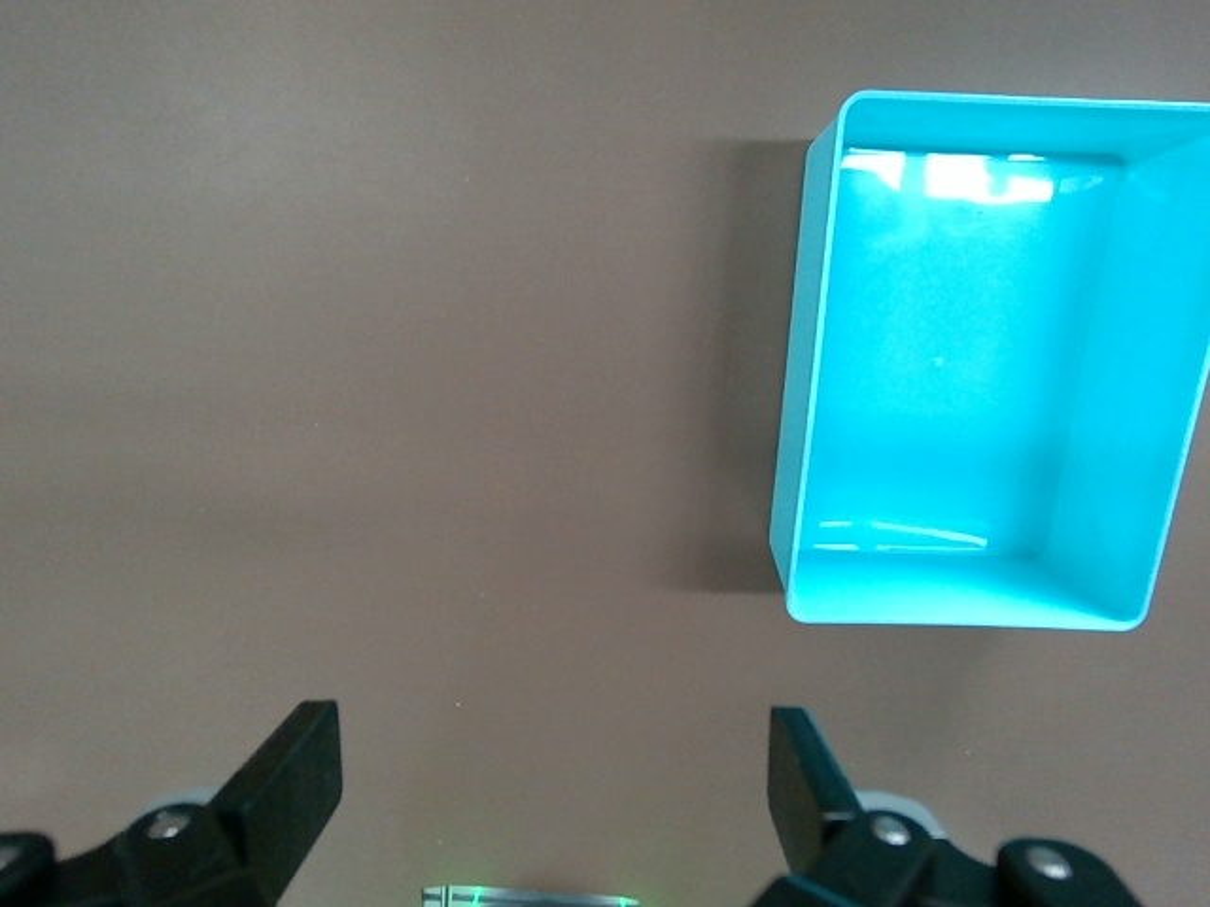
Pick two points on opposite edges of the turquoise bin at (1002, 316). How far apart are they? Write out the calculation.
Real size ≈ 31.9 cm
Edge pixels: (983, 624), (1003, 98)
Size in the image = √((1003 − 983)² + (624 − 98)²) = 526 px
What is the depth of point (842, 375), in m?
0.532
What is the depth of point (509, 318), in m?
0.525
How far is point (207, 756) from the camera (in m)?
0.619
